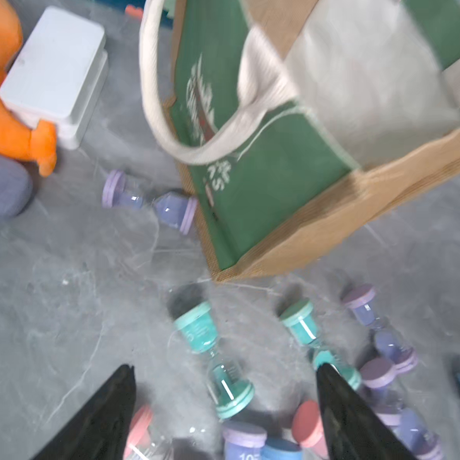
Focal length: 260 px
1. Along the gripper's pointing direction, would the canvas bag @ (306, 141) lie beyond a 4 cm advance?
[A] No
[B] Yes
[B] Yes
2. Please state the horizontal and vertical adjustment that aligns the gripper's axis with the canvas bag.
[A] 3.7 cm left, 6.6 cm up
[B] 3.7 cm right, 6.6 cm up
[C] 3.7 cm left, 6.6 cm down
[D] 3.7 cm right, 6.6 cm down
[B] 3.7 cm right, 6.6 cm up
